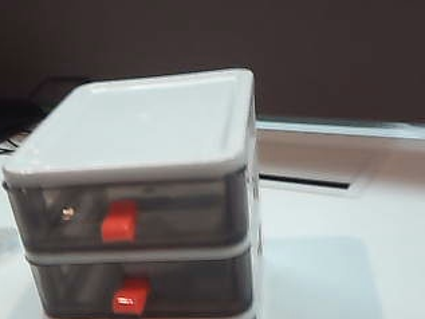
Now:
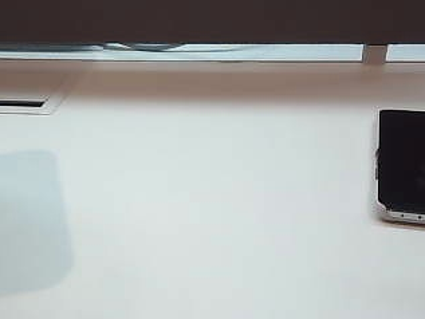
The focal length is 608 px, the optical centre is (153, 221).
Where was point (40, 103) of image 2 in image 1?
[347, 185]
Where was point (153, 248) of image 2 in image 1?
out of view
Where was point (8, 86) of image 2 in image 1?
[313, 163]
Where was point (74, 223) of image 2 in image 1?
out of view
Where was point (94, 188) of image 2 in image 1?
[411, 289]
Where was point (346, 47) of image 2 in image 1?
out of view
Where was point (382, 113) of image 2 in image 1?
out of view
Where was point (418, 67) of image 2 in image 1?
out of view
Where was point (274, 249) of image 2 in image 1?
out of view
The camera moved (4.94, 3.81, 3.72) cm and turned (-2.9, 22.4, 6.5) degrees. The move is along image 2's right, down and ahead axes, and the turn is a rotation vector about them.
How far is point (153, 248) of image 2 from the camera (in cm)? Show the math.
Same point in image 1: out of view, so can't triangulate
Depth ≈ 37.9 cm
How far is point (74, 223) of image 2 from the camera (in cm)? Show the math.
Same point in image 1: out of view, so can't triangulate
Depth ≈ 40.7 cm
